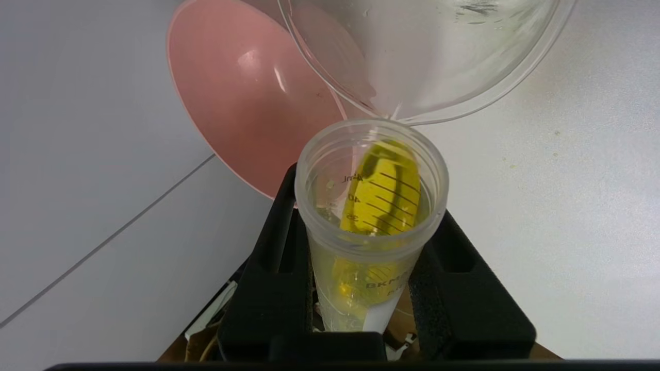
Query: Less than 1.2 inches from the camera: is that where pixel <440, 317> is? Return JSON.
Result: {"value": false}
Query: depth of pixel <228, 144>
I need it in inches. Return JSON.
Result: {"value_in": 10.5}
Query: Between pixel <487, 71> and pixel <179, 114>, how much farther out is the latter? I need it in inches. Return JSON.
Result: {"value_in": 5.9}
Query: between pixel <545, 57> and pixel <498, 137> which is further from camera
Return JSON.
Result: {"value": "pixel <498, 137>"}
Query: Say the depth of pixel <455, 197>. I need it in inches. Return JSON.
Result: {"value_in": 10.1}
